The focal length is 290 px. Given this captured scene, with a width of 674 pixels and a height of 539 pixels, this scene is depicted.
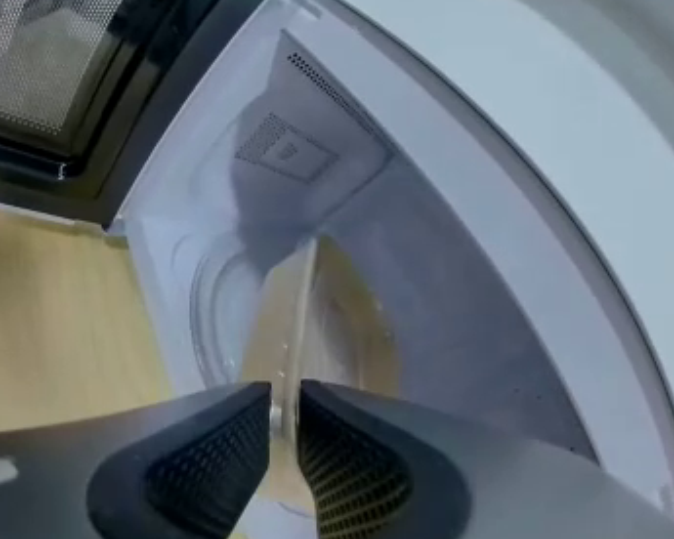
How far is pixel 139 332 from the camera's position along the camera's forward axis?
204mm

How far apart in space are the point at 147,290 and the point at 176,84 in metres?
0.155

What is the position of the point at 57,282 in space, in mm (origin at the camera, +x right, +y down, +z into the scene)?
(-207, 14, 163)

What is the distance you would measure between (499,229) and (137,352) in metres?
0.244

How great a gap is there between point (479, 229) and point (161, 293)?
20.7cm

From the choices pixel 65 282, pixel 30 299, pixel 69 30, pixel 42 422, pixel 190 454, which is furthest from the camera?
pixel 65 282

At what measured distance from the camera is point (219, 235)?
0.270 m

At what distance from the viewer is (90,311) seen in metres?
0.177

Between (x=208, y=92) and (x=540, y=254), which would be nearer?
(x=540, y=254)

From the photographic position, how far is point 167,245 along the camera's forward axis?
0.709ft

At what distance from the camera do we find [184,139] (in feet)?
0.553

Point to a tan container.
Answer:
(284, 321)

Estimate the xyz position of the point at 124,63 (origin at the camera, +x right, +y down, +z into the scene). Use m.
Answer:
(-0.120, -0.119, 0.119)

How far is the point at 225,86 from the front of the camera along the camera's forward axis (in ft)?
0.496

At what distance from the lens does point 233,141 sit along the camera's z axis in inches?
9.32

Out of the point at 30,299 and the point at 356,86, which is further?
the point at 30,299

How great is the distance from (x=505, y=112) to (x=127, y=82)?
0.632 ft

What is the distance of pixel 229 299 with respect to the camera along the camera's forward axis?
0.771ft
